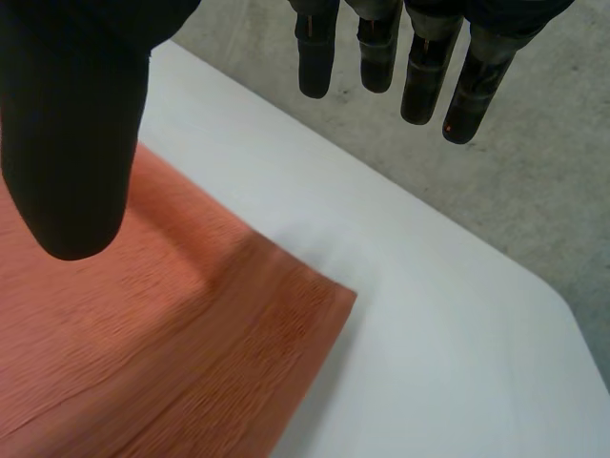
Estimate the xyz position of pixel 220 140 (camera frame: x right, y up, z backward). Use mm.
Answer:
(-95, 100, -440)

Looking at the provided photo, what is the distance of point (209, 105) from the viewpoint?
50.0cm

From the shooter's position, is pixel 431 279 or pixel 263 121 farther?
pixel 263 121

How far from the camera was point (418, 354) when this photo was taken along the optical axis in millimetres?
301

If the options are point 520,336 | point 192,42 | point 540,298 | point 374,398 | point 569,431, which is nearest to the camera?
point 374,398

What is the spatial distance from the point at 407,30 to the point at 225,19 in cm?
29.3

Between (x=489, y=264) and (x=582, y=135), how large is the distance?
20.5 centimetres

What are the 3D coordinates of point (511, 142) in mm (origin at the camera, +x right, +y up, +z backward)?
(292, 116, -519)

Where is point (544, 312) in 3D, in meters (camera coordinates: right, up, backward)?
(0.306, -0.109, -0.469)

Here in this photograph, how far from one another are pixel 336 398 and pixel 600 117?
1.622 feet

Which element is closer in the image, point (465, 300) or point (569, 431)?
point (569, 431)

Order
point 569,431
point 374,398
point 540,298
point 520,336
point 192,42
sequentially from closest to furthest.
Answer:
point 374,398 → point 569,431 → point 520,336 → point 540,298 → point 192,42

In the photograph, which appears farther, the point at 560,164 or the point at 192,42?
the point at 192,42

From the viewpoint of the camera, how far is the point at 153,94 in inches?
17.62

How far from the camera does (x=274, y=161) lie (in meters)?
0.463

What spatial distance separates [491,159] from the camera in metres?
0.537

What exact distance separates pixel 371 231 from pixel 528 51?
31.1 cm

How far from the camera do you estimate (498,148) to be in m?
0.528

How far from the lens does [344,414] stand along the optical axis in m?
0.227

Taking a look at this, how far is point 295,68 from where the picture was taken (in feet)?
1.948

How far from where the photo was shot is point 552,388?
344mm

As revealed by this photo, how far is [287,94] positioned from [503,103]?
32.0 centimetres
